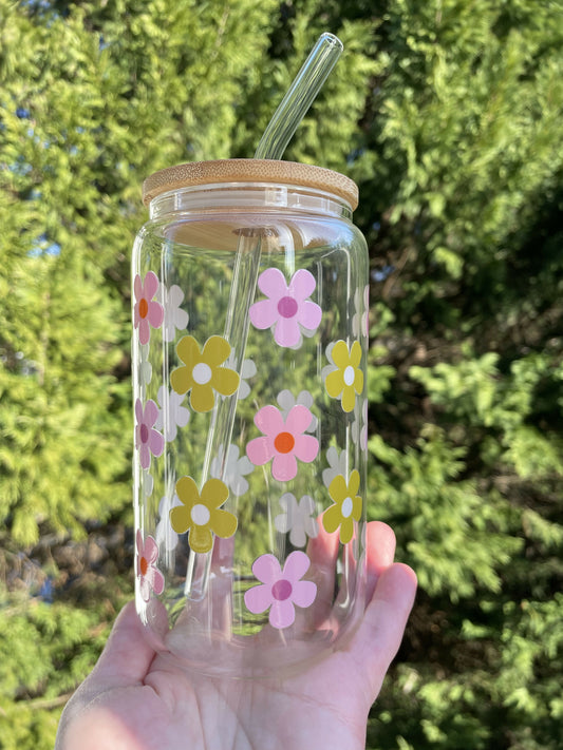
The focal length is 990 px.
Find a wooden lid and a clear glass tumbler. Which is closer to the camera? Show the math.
Wooden lid: at (248, 176), depth: about 29.9 cm
Clear glass tumbler: at (250, 417), depth: about 33.2 cm
Comparison: 29.9 < 33.2
Closer: wooden lid
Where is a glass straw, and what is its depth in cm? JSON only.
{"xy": [251, 269], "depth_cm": 32.2}
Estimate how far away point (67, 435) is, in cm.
45.7
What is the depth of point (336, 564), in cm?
34.4
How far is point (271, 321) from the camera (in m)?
0.310
